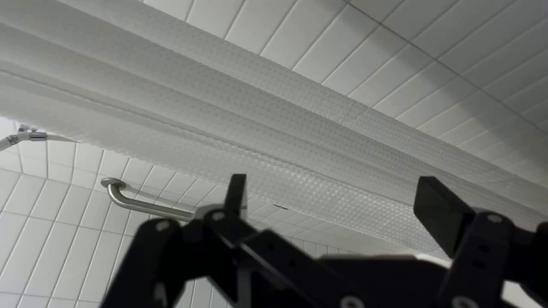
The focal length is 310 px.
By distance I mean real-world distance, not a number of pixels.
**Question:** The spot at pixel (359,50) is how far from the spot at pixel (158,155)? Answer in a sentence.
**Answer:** The vector from the spot at pixel (158,155) to the spot at pixel (359,50) has a length of 42.3 centimetres.

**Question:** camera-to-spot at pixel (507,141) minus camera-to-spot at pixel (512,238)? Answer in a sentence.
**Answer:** The camera's distance to the spot at pixel (507,141) is greater than its distance to the spot at pixel (512,238) by 71.5 centimetres.

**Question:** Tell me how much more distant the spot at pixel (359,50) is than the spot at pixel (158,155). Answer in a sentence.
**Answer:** The depth gap between the spot at pixel (158,155) and the farther spot at pixel (359,50) is 19.9 centimetres.

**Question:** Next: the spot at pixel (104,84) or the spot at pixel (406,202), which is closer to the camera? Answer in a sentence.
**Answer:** Comparing how far the spot at pixel (104,84) and the spot at pixel (406,202) are from the camera, the nearer is the spot at pixel (104,84).

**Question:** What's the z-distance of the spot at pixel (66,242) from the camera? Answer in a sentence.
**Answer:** The spot at pixel (66,242) is at a depth of 111.3 centimetres.

